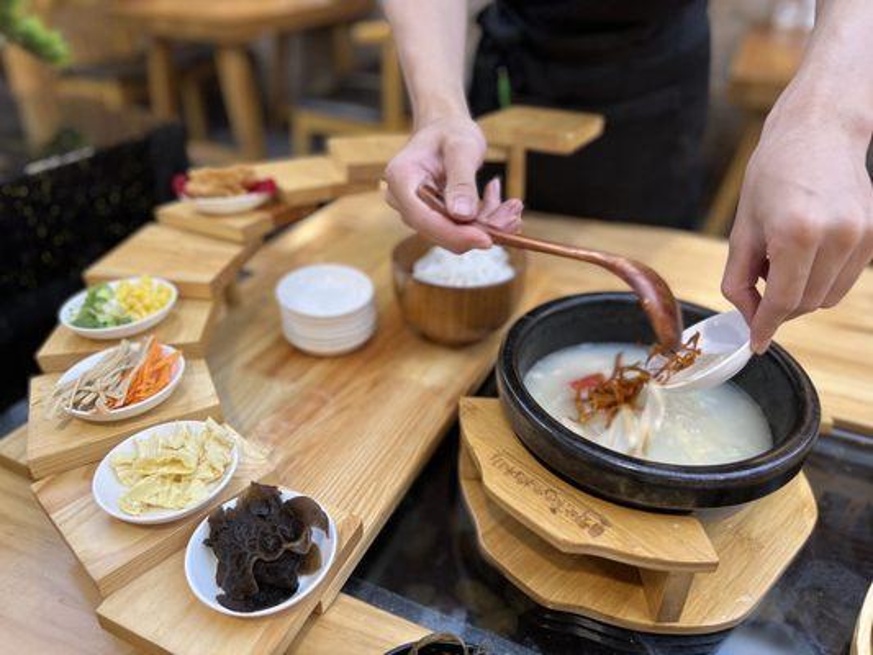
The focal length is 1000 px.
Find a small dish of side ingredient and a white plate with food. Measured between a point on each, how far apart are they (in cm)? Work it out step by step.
Small dish of side ingredient: at (118, 382), depth ≈ 77.1 cm
White plate with food: at (271, 562), depth ≈ 64.3 cm
Gap across the image ≈ 17.6 cm
Depth gap = 77.1 − 64.3 = 12.8 cm
Distance = √(gap across the image² + depth gap²) = √(17.6² + 12.8²) = 21.8 cm
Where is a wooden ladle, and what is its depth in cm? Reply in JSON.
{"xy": [613, 262], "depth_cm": 76.1}
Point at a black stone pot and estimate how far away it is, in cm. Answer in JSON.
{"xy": [631, 470], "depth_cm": 65.0}
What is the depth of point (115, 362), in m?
0.78
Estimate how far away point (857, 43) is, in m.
0.68
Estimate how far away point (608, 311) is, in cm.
84.8
